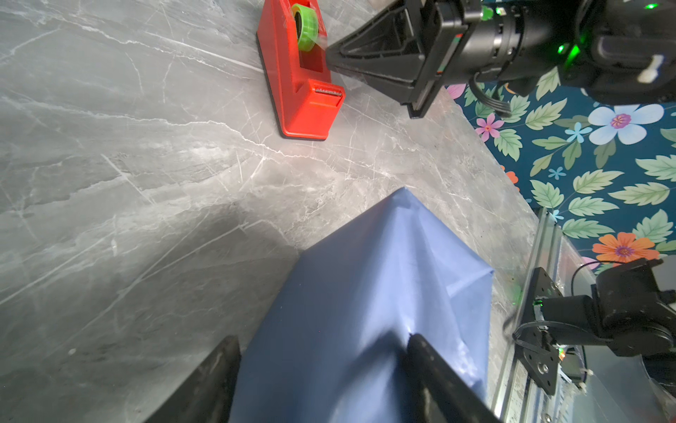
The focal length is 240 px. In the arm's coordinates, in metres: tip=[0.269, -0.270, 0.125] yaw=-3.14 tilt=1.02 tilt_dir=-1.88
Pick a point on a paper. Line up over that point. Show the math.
Paper: pixel (365, 285)
Going straight down, the gripper lands at: (322, 350)
Error right in the picture: about 0.013 m
Error up in the picture: about 0.022 m
Picture right, in the arm's axes = (cos(yaw), sin(yaw)) = (cos(-3.14), sin(-3.14)) = (-1.000, -0.002)
Picture up, in the arm's axes = (-sin(yaw), cos(yaw)) = (0.002, -1.000)
Move = error right * picture right + error up * picture up = 0.013 * (-1.000, -0.002) + 0.022 * (0.002, -1.000) = (-0.013, -0.022) m
Target = tip + move = (0.269, -0.270) + (-0.013, -0.022) = (0.256, -0.292) m
Distance to move = sqrt((-0.013)^2 + (-0.022)^2) = 0.026 m
Lined up to begin with (within 0.02 m)? 0.026 >= 0.02, so no
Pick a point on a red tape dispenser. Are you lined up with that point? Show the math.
Red tape dispenser: pixel (300, 95)
Going straight down, the gripper lands at: (322, 350)
Error right in the picture: about 0.004 m
Error up in the picture: about 0.212 m
Picture right, in the arm's axes = (cos(yaw), sin(yaw)) = (cos(-3.14), sin(-3.14)) = (-1.000, -0.002)
Picture up, in the arm's axes = (-sin(yaw), cos(yaw)) = (0.002, -1.000)
Move = error right * picture right + error up * picture up = 0.004 * (-1.000, -0.002) + 0.212 * (0.002, -1.000) = (-0.004, -0.212) m
Target = tip + move = (0.269, -0.270) + (-0.004, -0.212) = (0.265, -0.482) m
Distance to move = sqrt((-0.004)^2 + (-0.212)^2) = 0.212 m
Lined up (within 0.02 m)? 0.212 >= 0.02, so no
